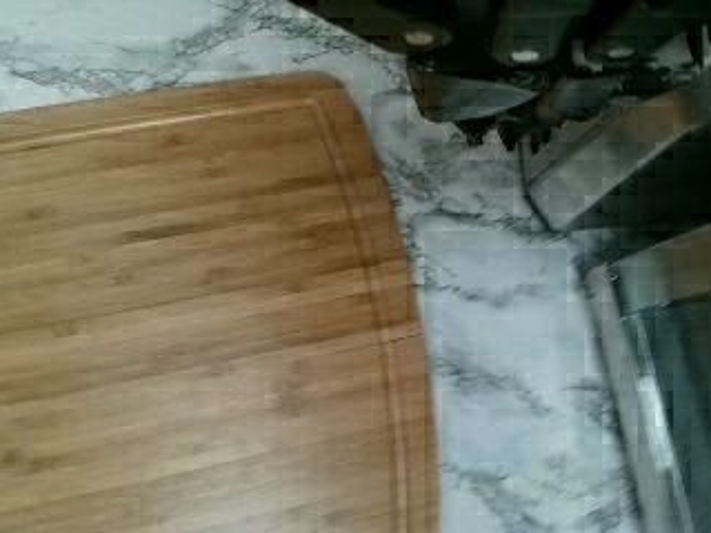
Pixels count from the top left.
**Work out how far the surface at 529,365 is from the camera's viewpoint. I need it in cm. A rough figure will do.**
40 centimetres

**How far away does the surface at 381,329 sit from the point where this was shot (cm)? A rough figure will do.**
38 centimetres

**The surface at 596,292 to the surface at 529,365, how far (cm)? A rough figure will do.**
6 centimetres

**how far is it the surface at 49,332 to the surface at 381,329
I need it in cm. A rough figure will do.**
17 centimetres

**Camera-to-surface at 109,141 range (cm)? A rough figure will do.**
39 centimetres

**Tell me how far into the scene the surface at 3,458 sits, measured from the camera. I need it in cm. A rough figure will do.**
35 centimetres

**Please verify whether the lens is less than 70 centimetres from the surface at 596,292. Reply YES or NO.**
YES

